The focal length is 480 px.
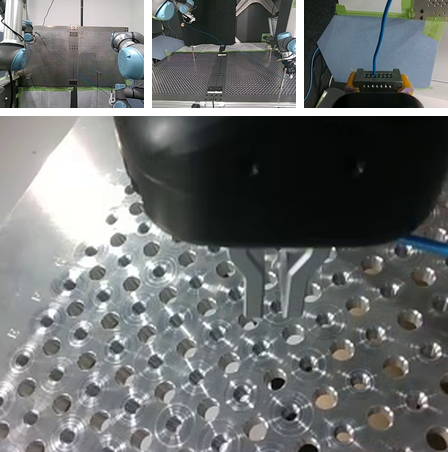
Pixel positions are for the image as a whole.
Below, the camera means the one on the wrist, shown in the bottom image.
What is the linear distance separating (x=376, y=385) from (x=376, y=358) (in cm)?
1.0

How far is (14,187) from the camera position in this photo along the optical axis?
1321 millimetres

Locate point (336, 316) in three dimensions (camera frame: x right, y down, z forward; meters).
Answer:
(0.045, 0.013, 0.191)

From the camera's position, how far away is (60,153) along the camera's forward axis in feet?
0.926

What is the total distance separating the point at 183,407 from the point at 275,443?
3.9cm

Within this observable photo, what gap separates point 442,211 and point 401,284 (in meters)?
0.039

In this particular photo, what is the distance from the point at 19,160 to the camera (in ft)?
4.506

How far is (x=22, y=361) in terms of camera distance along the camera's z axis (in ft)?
0.712

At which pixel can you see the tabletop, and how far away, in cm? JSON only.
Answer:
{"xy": [133, 362], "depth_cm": 20.3}

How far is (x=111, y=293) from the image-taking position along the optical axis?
0.224 metres

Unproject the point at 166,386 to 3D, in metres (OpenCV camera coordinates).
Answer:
(-0.023, 0.042, 0.195)

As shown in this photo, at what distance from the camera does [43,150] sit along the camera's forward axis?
137.4 centimetres

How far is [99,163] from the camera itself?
0.269 m

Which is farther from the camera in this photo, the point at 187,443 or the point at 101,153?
the point at 101,153

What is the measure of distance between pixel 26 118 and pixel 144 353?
4.846 ft

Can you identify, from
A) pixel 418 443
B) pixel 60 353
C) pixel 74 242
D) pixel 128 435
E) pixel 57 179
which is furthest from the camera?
pixel 57 179

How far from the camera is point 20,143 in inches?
55.52

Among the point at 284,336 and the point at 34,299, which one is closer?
the point at 284,336
